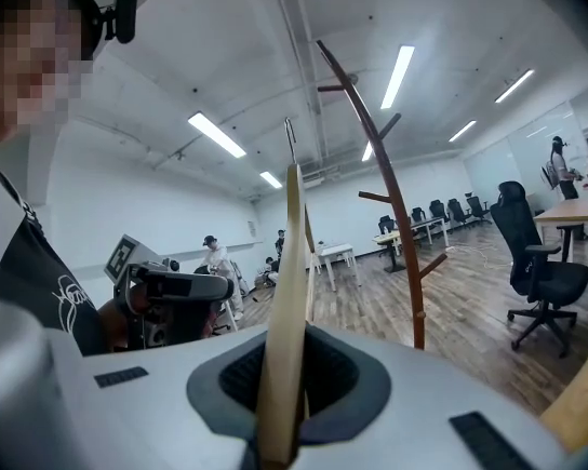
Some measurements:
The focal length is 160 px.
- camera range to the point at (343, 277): 363 cm
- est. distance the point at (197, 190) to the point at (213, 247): 137 cm
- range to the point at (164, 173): 241 cm
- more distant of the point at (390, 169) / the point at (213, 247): the point at (213, 247)
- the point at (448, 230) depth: 419 cm
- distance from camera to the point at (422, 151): 413 cm
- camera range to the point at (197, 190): 318 cm
